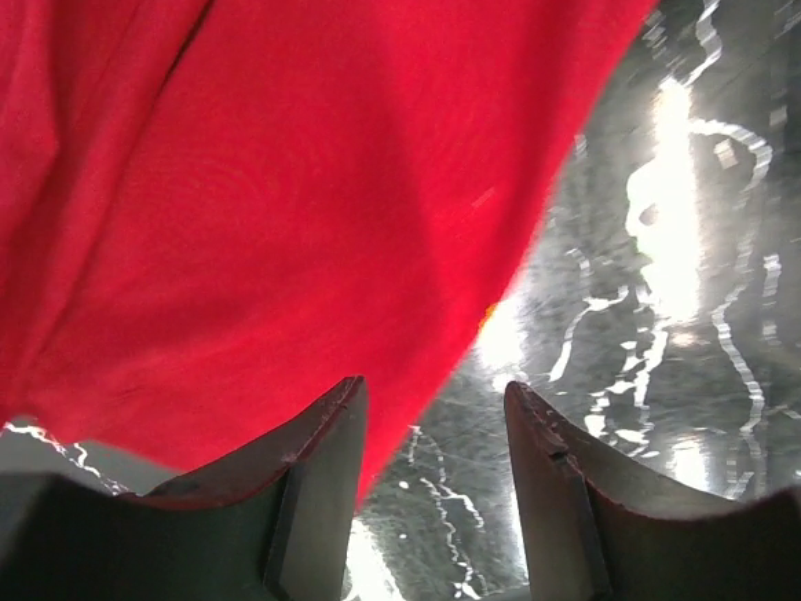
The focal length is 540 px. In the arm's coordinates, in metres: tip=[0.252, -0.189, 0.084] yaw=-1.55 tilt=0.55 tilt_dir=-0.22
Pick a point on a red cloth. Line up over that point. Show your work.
Red cloth: pixel (273, 194)
Going straight down, the gripper lands at: (412, 316)
Gap right in the picture ~ -0.050 m
Gap up in the picture ~ 0.049 m
Picture right, in the arm's axes = (cos(yaw), sin(yaw)) = (cos(-1.55), sin(-1.55)) = (0.021, -1.000)
Picture up, in the arm's axes = (-sin(yaw), cos(yaw)) = (1.000, 0.021)
Move = gap right * picture right + gap up * picture up = -0.050 * (0.021, -1.000) + 0.049 * (1.000, 0.021) = (0.048, 0.051) m
Goal = tip + move = (0.252, -0.189) + (0.048, 0.051) = (0.300, -0.138) m
Distance to move = sqrt(0.048**2 + 0.051**2) = 0.070 m
Lined up before the move (within 0.02 m)? 0.070 >= 0.02, so no
